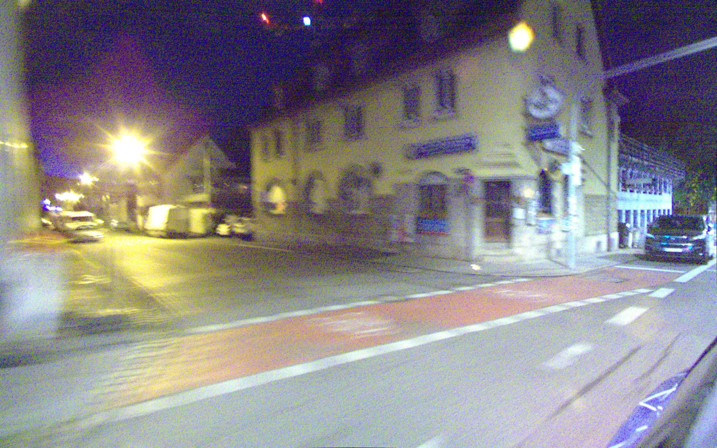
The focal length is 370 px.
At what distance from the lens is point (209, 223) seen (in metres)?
31.0

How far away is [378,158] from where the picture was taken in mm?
15586

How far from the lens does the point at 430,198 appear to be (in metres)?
13.9

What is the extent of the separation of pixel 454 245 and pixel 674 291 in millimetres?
6002

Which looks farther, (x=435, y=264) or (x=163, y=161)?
(x=163, y=161)

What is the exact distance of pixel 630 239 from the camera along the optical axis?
68.5 feet

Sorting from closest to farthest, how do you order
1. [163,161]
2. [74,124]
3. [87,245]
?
1. [74,124]
2. [87,245]
3. [163,161]

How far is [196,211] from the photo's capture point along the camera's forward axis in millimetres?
37682

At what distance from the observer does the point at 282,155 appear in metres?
21.7

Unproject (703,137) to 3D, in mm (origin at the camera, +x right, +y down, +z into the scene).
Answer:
(60628, -13809, 64300)

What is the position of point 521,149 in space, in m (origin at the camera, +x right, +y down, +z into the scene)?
(5.37, -2.15, 11.88)

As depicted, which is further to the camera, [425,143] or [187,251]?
[187,251]

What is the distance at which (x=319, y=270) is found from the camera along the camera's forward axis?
10.7 m

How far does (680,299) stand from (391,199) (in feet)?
31.3

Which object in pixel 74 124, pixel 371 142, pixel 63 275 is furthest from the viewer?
pixel 371 142

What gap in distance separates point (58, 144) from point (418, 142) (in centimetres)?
1054

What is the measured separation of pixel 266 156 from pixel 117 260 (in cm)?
1097

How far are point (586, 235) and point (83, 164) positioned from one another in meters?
17.8

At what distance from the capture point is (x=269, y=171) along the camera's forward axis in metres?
23.1

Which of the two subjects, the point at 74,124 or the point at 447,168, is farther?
the point at 447,168

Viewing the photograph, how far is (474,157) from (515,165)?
1.33 metres

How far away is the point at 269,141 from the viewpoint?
22.9 m

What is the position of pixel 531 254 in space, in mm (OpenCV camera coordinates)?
(5945, 1107, 12360)
